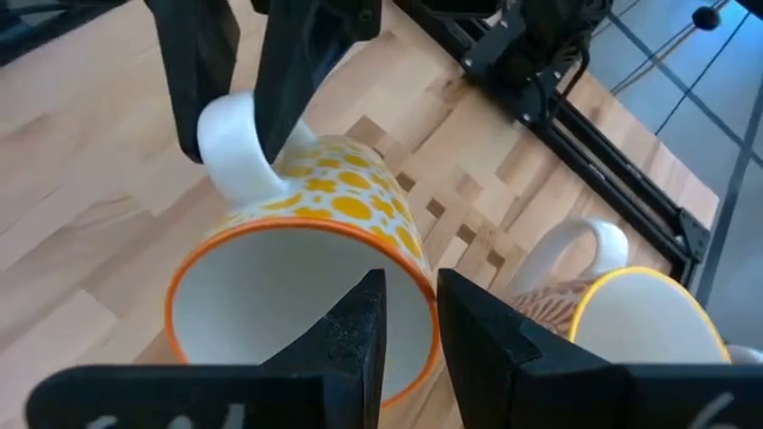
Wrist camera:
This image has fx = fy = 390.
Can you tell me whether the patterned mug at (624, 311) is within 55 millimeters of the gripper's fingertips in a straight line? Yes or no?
no
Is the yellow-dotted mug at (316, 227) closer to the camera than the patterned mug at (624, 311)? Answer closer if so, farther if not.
closer
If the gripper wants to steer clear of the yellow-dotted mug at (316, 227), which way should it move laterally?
right
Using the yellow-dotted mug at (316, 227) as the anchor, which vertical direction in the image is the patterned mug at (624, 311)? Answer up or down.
down
